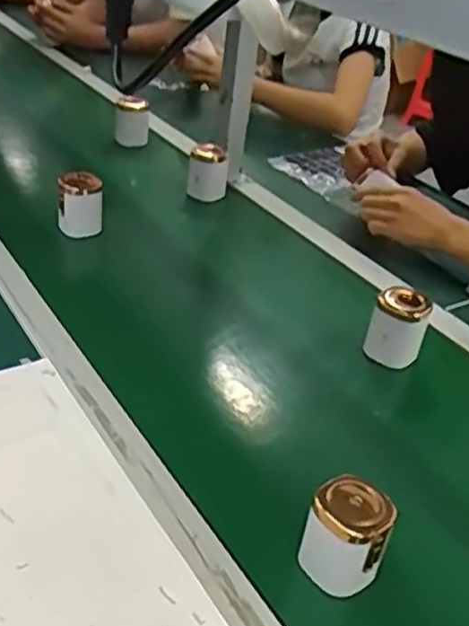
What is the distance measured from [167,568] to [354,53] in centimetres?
115.2

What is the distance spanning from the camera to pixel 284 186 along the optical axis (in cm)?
121.4

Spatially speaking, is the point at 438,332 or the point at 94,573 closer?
the point at 94,573

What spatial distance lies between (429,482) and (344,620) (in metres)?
0.192

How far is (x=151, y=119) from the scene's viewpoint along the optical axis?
1264 millimetres

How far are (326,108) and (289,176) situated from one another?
0.721 ft

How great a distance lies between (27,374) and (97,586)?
248mm

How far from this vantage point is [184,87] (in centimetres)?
158.1

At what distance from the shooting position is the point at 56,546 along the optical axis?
558mm

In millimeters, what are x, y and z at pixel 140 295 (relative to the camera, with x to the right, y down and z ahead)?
(-162, -29, 1220)

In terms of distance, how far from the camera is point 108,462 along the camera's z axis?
2.098 feet

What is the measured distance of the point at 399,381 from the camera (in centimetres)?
82.6

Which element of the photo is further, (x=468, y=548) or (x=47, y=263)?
(x=47, y=263)

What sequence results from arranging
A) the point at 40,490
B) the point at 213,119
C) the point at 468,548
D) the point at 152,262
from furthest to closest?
the point at 213,119
the point at 152,262
the point at 468,548
the point at 40,490

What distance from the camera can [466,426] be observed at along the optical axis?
798mm

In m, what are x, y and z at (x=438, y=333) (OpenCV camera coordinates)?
(0.223, 0.023, 0.803)

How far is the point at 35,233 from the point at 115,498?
601 millimetres

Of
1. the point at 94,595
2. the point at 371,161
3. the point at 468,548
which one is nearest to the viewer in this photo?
the point at 94,595

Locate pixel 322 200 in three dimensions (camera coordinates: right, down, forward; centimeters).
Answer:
(14.2, -18.3, 118.1)

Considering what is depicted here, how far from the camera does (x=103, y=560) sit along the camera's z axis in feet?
1.800

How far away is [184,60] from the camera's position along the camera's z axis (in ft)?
4.706

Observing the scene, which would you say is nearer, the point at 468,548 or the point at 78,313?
the point at 468,548

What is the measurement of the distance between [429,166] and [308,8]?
3.347 feet
